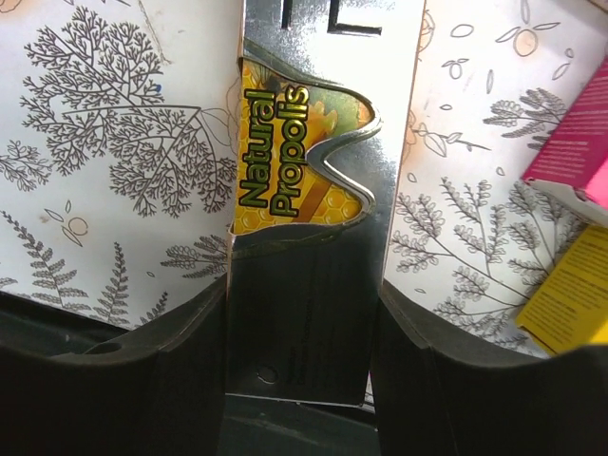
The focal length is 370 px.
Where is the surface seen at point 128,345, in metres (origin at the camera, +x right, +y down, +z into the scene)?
(-0.036, 0.023, 0.077)

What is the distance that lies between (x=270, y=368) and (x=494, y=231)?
11.0cm

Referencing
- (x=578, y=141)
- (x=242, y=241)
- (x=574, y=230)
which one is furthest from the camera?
(x=574, y=230)

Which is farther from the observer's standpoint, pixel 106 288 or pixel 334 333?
pixel 106 288

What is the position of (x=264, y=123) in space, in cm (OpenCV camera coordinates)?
(-1.1, -3.1, 10.6)

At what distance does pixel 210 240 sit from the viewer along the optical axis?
15.2cm

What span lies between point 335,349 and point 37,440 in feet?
0.288

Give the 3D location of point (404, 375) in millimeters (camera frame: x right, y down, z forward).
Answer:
(24, 35, 90)

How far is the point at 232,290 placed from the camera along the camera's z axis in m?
0.116

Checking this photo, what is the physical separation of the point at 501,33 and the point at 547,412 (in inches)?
5.61

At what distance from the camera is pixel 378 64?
0.338 feet

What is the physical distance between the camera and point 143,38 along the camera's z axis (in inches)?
5.15

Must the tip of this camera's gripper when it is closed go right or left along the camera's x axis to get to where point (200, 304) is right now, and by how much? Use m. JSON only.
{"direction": "left", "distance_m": 0.028}

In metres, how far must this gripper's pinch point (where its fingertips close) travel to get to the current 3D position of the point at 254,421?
0.080

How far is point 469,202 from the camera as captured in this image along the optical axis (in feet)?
0.511

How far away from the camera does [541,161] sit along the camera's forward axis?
14.7 cm

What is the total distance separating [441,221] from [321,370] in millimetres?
80

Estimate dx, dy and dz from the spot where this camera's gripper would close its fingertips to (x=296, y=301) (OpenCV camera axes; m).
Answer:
(-0.001, 0.003, -0.033)

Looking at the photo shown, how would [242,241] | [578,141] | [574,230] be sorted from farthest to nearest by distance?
[574,230] → [578,141] → [242,241]

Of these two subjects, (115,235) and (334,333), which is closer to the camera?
(334,333)

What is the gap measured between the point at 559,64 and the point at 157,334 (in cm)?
16.9

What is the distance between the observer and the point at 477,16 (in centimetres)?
13.6

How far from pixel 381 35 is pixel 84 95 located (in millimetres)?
107

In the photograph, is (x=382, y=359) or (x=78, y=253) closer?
(x=382, y=359)

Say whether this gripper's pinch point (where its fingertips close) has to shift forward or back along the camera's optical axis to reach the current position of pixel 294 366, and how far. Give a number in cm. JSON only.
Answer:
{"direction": "back", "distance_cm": 2.9}

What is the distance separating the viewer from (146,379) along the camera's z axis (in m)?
0.064

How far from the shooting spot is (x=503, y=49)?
0.459 ft
